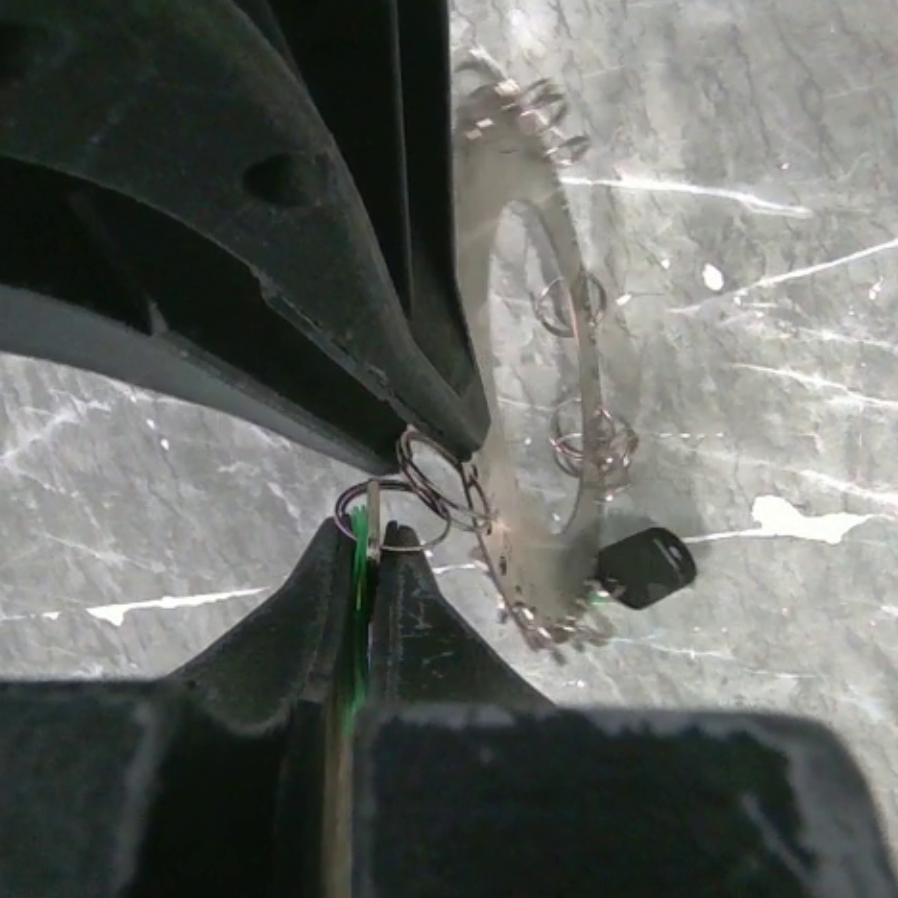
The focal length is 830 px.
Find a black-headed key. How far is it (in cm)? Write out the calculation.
Position in the image: (645, 567)
Opposite edges: (603, 587), (686, 546)
Apparent size = √((686 − 603)² + (587 − 546)²) = 93 px
Real size ≈ 3.2 cm
Distance from the camera = focal length × real size ÷ apparent size = 830 × 3.2 ÷ 93 = 28.6 cm
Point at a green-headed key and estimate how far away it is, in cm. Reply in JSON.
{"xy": [361, 574], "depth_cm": 11.5}
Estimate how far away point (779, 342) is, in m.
0.259
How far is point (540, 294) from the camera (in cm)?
28.3
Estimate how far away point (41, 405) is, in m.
0.376
